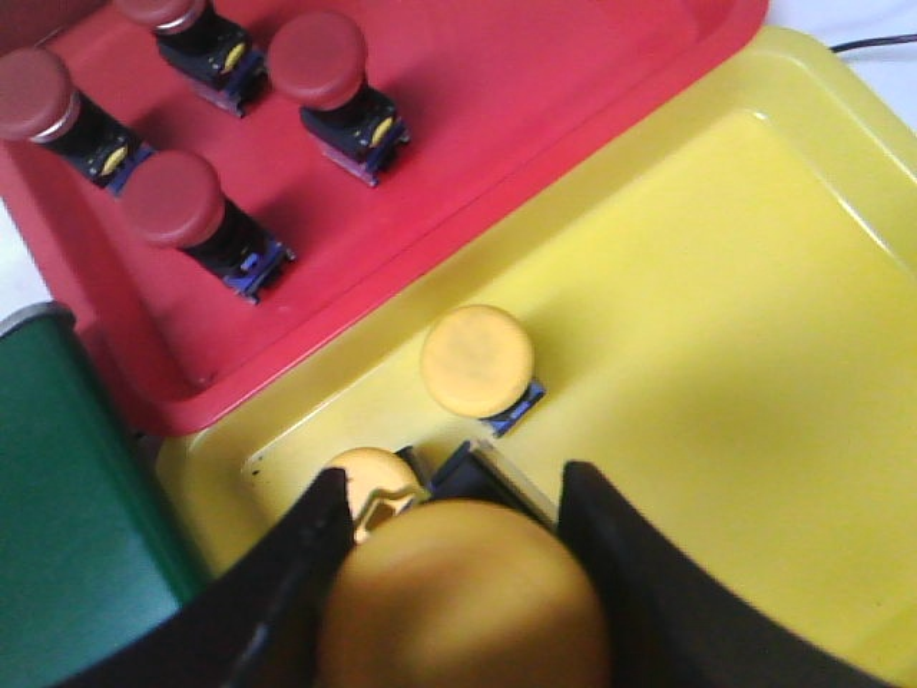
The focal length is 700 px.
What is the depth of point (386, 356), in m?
0.311
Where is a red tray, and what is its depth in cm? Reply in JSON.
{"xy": [545, 86], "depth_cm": 33.3}
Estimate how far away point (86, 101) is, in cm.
29.6
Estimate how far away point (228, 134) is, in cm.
34.9
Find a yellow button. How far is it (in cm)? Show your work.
Location: (466, 604)
Edges: (331, 594), (595, 594)
Size in the image = 595 - 331 = 264 px
Real size ≈ 3.3 cm
Depth = focal length · real size / size in the image = 700 · 3.3 / 264 = 8.8 cm
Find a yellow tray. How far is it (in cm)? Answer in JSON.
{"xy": [717, 317], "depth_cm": 29.7}
